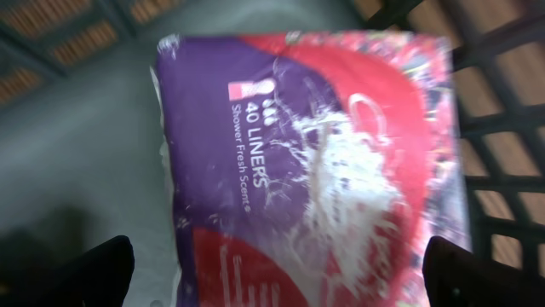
In the tool frame, the basket seen at (498, 55)'s up/down displacement from the approach line is 59 millimetres up.
Relative to the gripper, the basket seen at (498, 55) is on the right.
Counting only the direction the gripper points, the basket seen at (498, 55) is ahead of the jaw tips by 51 millimetres.
